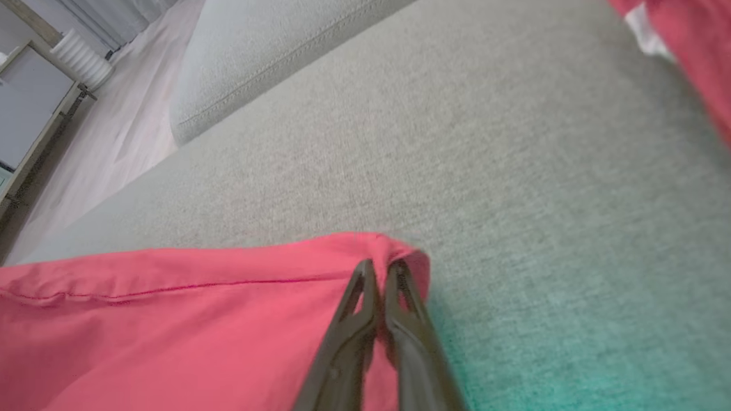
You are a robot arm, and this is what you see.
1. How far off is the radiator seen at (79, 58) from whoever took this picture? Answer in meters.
roughly 2.637 m
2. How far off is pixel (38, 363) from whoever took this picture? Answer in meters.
roughly 0.166 m
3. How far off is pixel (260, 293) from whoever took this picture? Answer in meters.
roughly 0.137 m
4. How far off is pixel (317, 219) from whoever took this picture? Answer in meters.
roughly 0.154 m
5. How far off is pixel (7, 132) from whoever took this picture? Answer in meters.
roughly 1.903 m
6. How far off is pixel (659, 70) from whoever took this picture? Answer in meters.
roughly 0.121 m
